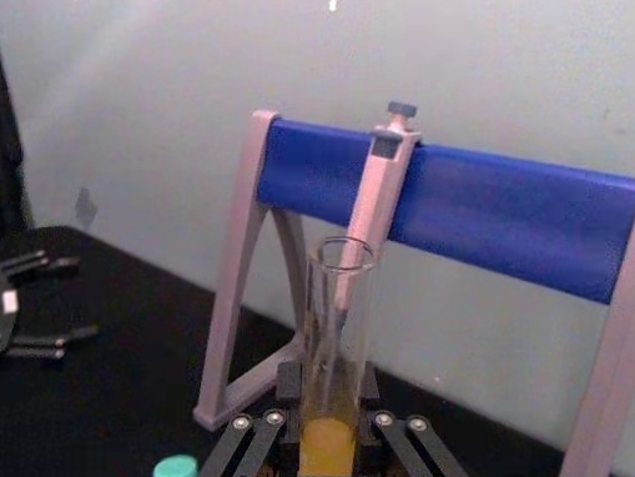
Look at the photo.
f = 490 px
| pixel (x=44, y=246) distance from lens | 78 cm |
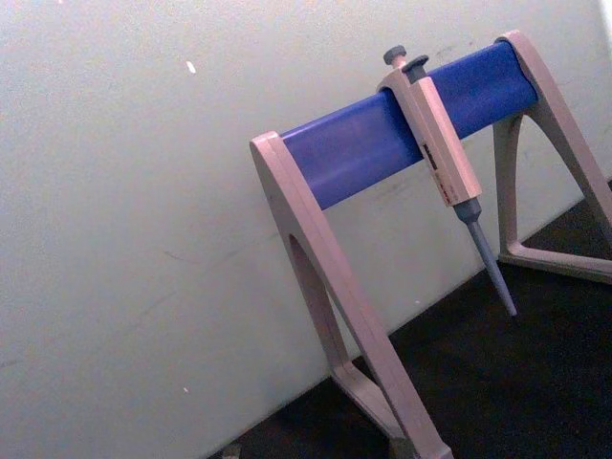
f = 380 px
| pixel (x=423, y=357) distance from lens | 35 cm |
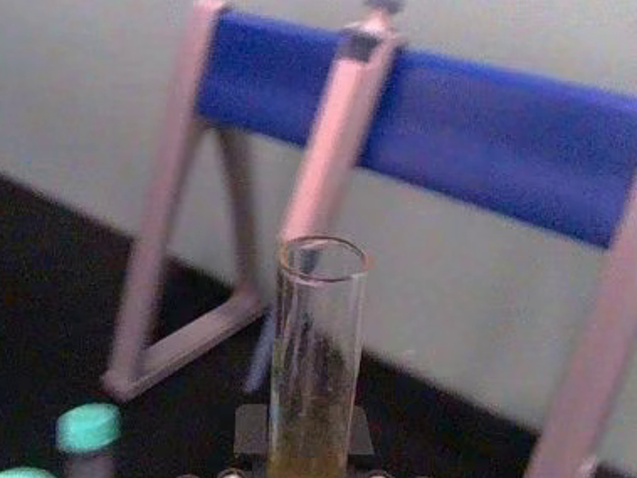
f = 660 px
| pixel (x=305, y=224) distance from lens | 35 cm |
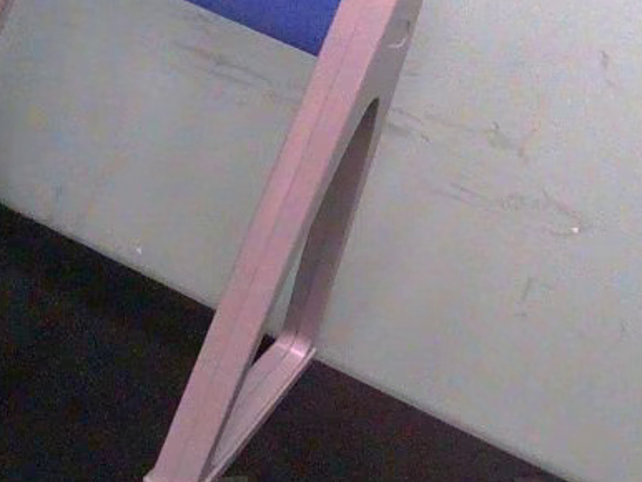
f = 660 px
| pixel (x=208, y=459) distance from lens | 29 cm |
